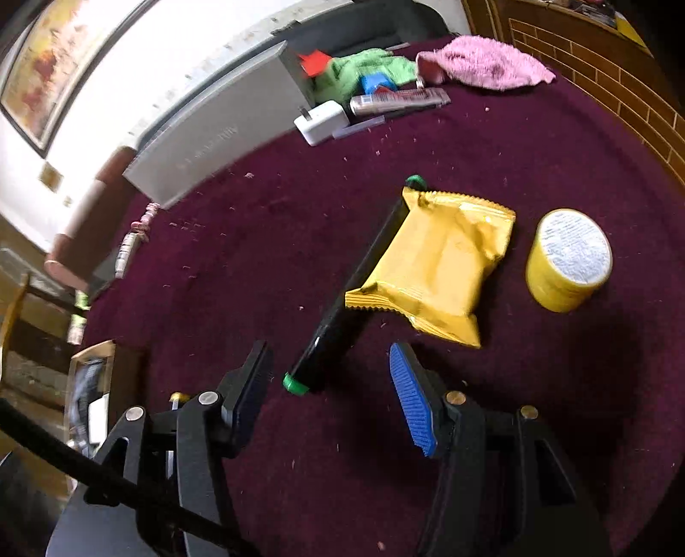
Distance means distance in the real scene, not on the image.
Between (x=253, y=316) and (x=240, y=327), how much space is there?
0.013 metres

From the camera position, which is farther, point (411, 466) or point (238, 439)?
point (411, 466)

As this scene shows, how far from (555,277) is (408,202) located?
81 millimetres

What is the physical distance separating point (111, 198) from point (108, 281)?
47.58 inches

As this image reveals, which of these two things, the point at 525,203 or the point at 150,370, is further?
the point at 150,370

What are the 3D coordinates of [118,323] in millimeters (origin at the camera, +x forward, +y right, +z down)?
(274, -290, 57)

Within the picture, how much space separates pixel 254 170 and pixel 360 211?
0.162 m

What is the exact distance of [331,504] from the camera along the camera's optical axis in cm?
9.5

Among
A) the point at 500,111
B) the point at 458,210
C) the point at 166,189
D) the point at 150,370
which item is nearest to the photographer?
the point at 458,210

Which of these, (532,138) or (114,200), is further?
(114,200)

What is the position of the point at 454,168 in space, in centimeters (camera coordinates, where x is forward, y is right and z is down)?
(15.8, 8.8, -7.9)

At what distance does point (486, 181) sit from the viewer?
14.2 centimetres

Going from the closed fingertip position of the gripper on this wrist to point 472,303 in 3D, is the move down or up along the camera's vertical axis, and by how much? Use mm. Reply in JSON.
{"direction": "up", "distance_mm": 28}

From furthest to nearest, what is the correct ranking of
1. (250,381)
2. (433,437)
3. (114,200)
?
(114,200)
(250,381)
(433,437)

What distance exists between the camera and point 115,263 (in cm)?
36.2

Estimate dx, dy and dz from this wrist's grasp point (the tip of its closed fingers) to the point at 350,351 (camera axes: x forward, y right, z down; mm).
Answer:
(3, 10, -1)

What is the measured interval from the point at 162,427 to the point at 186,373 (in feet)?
0.426

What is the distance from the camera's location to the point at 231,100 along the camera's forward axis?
9.11 inches

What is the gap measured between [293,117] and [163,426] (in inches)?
12.31

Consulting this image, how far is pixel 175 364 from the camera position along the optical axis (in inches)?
7.30

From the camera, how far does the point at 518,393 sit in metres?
0.087

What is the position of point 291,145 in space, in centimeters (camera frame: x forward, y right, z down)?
(26.2, -4.2, -15.1)

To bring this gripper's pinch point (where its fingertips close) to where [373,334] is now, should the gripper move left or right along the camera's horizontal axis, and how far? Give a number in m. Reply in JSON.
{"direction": "right", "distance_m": 0.021}

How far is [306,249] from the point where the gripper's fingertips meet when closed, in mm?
79

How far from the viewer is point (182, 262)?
0.250 m

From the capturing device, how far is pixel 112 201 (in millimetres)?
1073

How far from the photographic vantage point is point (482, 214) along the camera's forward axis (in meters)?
0.114
